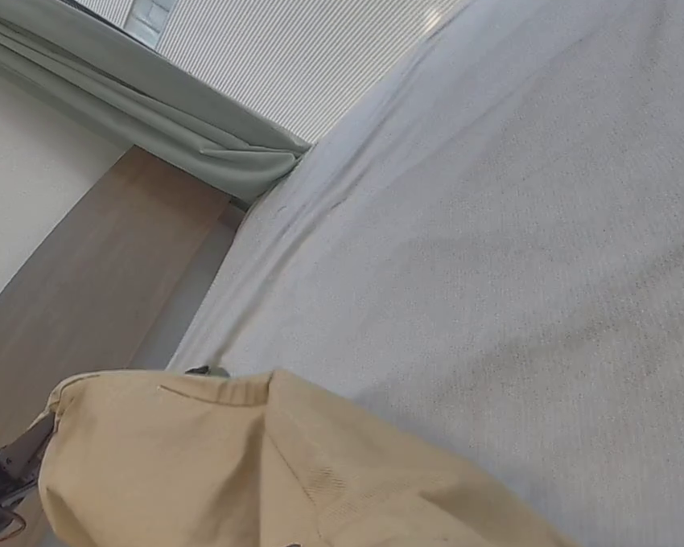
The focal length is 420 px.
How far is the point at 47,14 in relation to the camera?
3.242 feet

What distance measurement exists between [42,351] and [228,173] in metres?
0.744

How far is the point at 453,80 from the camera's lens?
547 mm

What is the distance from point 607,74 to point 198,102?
3.822ft

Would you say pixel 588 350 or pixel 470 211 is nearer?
pixel 588 350

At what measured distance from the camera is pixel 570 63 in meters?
0.318

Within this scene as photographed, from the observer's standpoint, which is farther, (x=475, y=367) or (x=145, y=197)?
(x=145, y=197)

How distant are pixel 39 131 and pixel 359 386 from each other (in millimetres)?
1475

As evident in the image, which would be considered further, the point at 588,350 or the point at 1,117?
the point at 1,117

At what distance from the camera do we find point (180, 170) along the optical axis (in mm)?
1385

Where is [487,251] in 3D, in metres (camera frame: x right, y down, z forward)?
(0.093, -0.015, 0.264)

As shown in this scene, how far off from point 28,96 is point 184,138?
662mm

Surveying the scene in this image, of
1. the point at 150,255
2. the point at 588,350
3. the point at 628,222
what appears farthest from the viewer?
the point at 150,255

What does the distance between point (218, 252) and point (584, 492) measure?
4.315 ft

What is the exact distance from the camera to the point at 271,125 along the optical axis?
4.081ft

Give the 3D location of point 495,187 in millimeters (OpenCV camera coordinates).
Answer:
(113, -65, 302)

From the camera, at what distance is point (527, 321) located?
0.662 feet

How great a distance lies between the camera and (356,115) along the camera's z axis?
0.985 meters

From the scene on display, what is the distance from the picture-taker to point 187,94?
1163 millimetres

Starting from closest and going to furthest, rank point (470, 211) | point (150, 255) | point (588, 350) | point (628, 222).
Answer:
point (588, 350)
point (628, 222)
point (470, 211)
point (150, 255)

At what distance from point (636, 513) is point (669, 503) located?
0.011m

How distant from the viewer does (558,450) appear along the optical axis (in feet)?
0.480

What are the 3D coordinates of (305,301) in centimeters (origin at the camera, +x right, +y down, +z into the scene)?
(-4.2, 3.2, 48.2)
